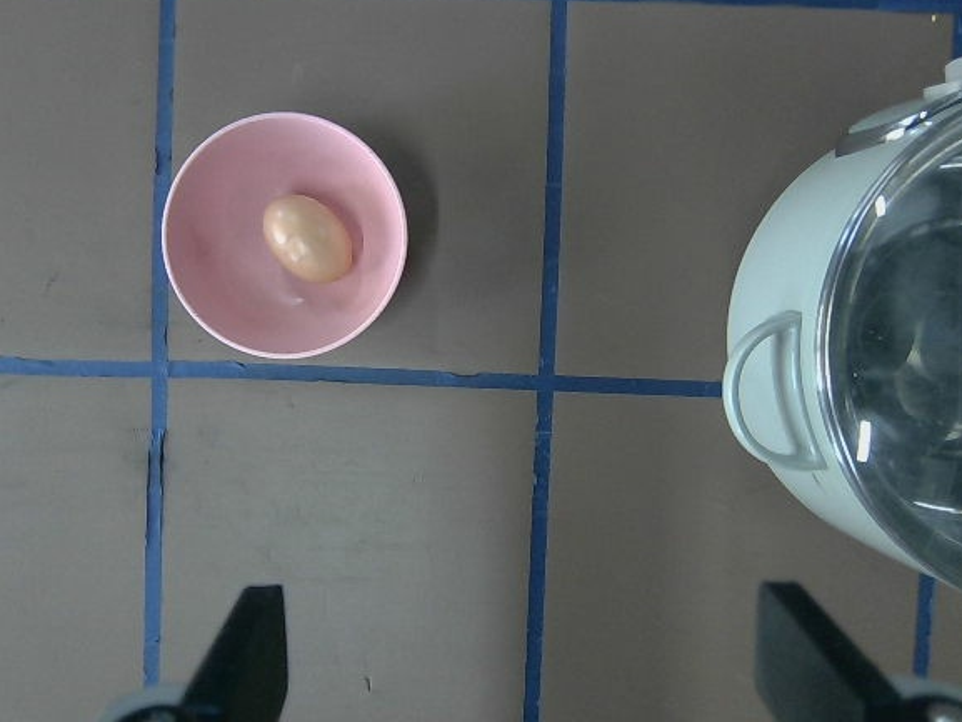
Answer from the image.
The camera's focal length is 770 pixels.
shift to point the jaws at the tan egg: left 10.1 centimetres and up 7.9 centimetres
